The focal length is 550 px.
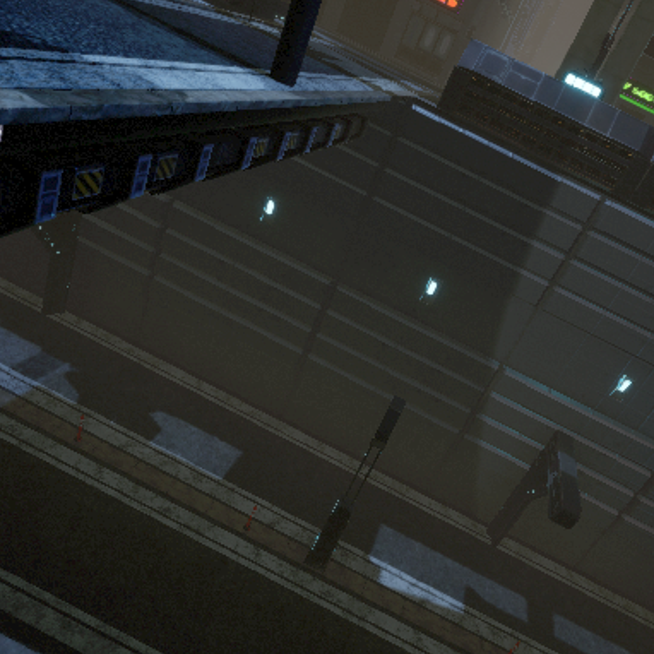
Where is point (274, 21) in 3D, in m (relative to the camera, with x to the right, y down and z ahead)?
(-1.52, -9.71, 17.45)

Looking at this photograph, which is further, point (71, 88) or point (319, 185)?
point (319, 185)

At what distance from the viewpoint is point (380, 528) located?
18.0m

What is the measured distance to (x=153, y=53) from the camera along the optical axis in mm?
6867

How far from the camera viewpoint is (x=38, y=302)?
864 inches

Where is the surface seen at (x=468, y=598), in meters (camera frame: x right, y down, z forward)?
(4.46, 8.33, 16.70)

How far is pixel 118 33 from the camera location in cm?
711

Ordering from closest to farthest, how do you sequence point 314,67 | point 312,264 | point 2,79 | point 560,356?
point 2,79, point 314,67, point 560,356, point 312,264

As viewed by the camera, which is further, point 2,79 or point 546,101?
point 546,101

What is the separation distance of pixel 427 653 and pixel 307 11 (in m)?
15.4

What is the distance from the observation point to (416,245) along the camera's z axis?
16177 millimetres

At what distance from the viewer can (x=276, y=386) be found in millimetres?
20303

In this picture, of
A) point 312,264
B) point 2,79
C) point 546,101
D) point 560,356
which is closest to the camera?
point 2,79

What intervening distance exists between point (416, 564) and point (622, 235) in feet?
38.4

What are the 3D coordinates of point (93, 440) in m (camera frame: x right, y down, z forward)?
(-6.62, 3.28, 17.45)

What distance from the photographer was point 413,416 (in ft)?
61.0

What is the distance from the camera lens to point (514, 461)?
1795 cm

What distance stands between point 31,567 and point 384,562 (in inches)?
358

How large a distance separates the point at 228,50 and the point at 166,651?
12.6 m

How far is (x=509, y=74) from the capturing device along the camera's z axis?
14217 mm

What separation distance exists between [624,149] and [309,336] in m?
11.2

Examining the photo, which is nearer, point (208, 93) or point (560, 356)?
point (208, 93)

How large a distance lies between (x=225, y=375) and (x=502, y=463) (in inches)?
409
